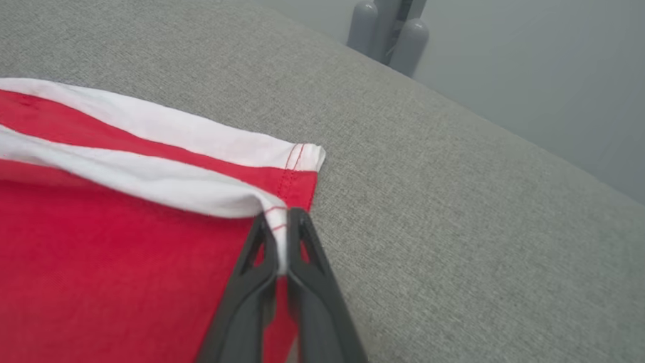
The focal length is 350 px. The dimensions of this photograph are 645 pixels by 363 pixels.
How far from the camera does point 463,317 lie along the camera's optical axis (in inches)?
6.59

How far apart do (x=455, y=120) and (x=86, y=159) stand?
22.7cm

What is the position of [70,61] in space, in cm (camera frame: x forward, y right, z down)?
(22.9, -18.0, -8.6)

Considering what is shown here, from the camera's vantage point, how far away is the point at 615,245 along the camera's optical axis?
0.209 meters

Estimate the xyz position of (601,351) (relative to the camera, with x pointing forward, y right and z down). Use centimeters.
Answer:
(17.0, 12.7, 7.8)

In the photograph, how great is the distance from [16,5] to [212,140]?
24.4cm

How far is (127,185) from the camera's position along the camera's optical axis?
147 mm

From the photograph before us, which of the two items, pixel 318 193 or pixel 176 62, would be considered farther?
pixel 176 62

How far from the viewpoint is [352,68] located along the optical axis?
0.888 feet

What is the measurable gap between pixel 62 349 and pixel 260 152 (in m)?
0.129

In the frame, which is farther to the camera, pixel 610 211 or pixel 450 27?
pixel 450 27

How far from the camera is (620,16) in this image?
14.58 inches

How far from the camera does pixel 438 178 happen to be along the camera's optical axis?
0.706 feet

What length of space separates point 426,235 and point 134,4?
0.293 metres

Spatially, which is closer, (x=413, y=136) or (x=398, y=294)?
(x=398, y=294)

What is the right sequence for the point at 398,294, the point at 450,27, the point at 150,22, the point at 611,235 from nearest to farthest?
1. the point at 398,294
2. the point at 611,235
3. the point at 150,22
4. the point at 450,27

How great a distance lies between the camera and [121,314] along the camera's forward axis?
0.444 ft

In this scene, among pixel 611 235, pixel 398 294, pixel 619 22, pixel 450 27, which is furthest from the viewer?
pixel 450 27

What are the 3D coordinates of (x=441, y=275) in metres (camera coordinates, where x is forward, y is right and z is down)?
(0.178, 0.057, 0.046)

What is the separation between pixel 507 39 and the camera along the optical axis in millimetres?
449

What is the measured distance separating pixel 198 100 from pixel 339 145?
0.096 metres

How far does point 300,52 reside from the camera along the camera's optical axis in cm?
27.0

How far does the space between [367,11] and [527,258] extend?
1.418 feet
